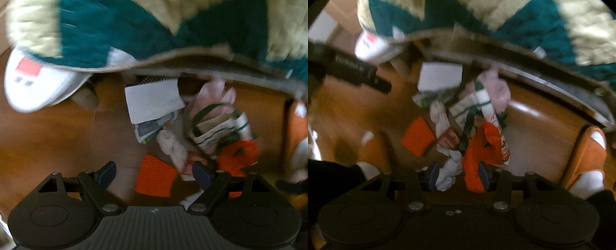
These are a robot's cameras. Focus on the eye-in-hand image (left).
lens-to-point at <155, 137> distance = 35 cm
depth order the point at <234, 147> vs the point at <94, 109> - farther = the point at <94, 109>
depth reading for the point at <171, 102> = 35 cm
